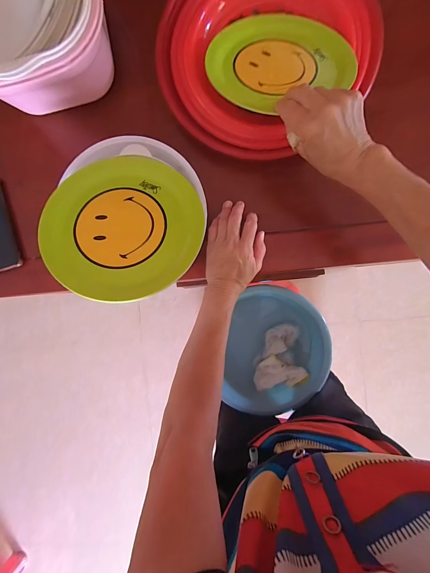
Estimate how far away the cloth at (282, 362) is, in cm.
72.1
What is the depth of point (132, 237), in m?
0.327
